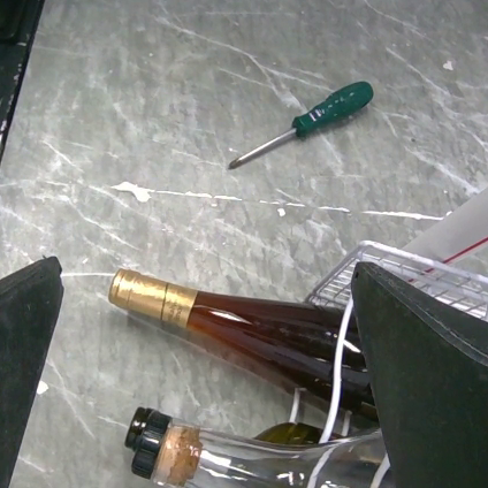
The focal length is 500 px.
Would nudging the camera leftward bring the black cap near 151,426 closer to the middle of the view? yes
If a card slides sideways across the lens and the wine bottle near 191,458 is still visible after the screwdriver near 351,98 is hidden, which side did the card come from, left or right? right
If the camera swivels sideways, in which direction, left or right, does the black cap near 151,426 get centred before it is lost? left
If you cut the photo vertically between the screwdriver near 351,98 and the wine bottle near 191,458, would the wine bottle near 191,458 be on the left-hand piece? yes
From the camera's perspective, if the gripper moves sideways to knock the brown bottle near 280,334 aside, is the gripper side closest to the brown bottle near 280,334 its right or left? right
